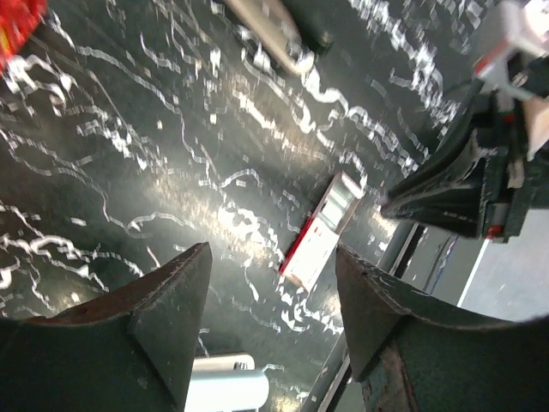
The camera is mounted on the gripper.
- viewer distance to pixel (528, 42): 15.4 cm
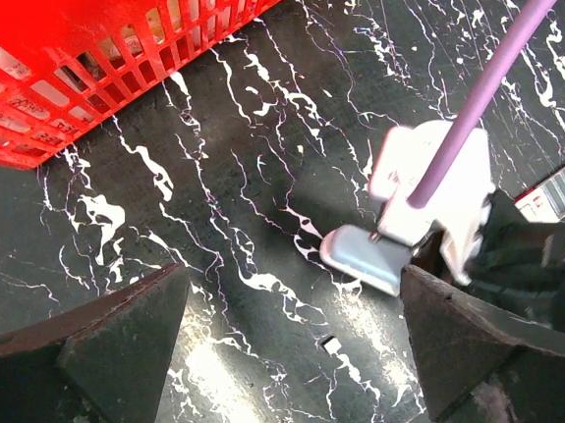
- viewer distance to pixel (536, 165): 37.5 cm
